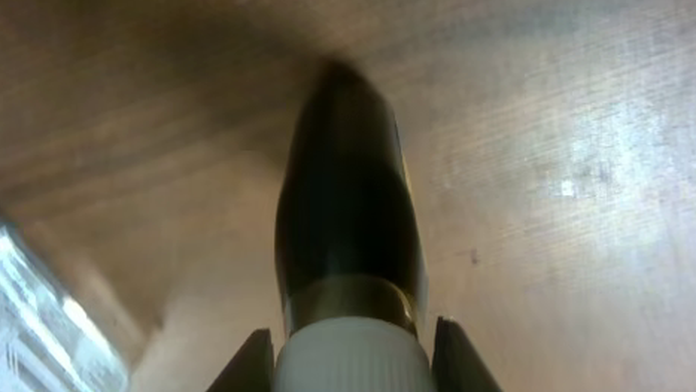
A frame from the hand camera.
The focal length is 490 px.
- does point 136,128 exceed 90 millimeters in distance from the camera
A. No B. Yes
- B. Yes
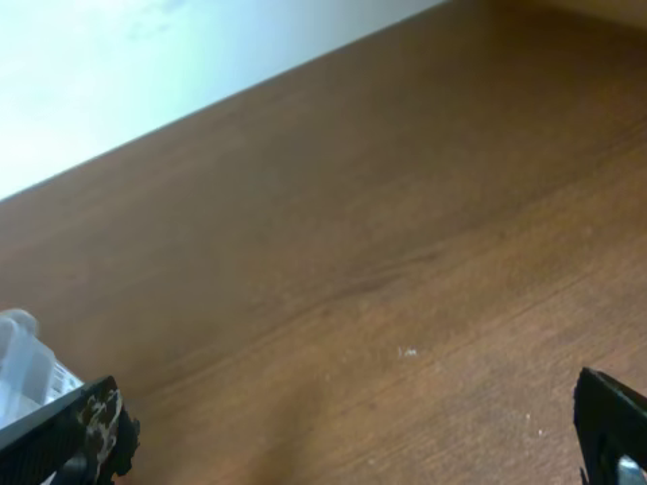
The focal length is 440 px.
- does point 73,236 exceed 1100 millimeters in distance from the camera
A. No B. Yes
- A. No
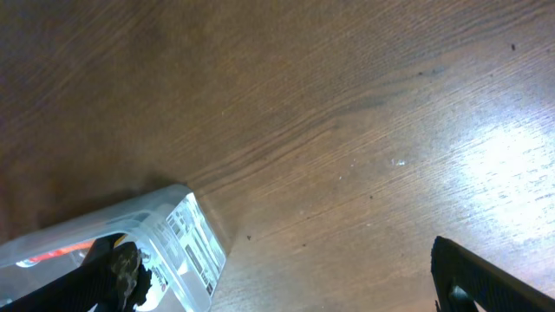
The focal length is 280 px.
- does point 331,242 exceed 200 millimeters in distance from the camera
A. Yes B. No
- A. Yes
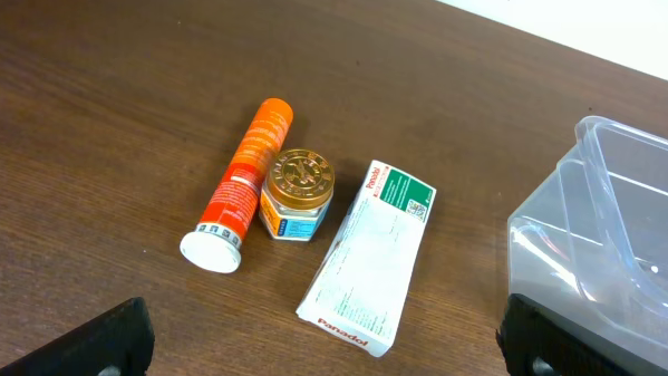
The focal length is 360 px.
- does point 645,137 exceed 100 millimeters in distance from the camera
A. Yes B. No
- A. Yes
